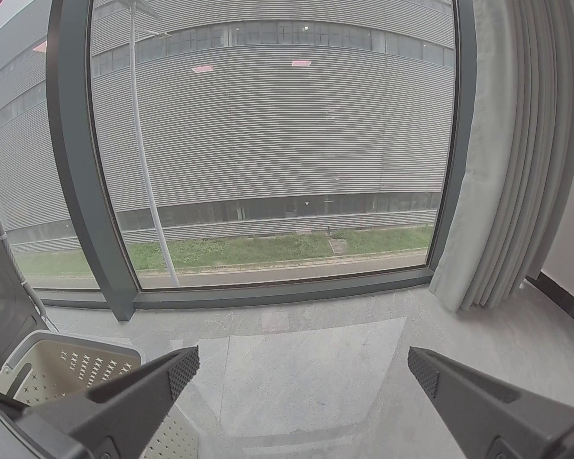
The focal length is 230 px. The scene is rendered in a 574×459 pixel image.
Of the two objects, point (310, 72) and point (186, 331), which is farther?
point (186, 331)

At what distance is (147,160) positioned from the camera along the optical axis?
73.7 centimetres

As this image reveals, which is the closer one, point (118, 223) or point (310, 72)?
point (310, 72)

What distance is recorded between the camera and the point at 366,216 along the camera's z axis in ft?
2.979

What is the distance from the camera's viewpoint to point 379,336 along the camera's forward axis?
72.9 centimetres

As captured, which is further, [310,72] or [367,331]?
[367,331]

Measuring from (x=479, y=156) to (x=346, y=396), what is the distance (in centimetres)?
86.8

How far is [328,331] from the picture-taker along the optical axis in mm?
775

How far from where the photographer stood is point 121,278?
82.0 cm

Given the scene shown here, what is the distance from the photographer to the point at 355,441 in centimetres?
41.3

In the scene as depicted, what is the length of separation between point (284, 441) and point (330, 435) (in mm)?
118

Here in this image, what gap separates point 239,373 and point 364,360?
0.407 metres

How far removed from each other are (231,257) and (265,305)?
0.247m

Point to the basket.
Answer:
[55,363]

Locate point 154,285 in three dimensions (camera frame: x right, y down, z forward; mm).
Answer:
(-618, 253, 943)

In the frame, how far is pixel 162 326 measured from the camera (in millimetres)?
808

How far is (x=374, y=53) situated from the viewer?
65.1 centimetres

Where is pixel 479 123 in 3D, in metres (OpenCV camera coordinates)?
(0.623, -0.356, 0.549)
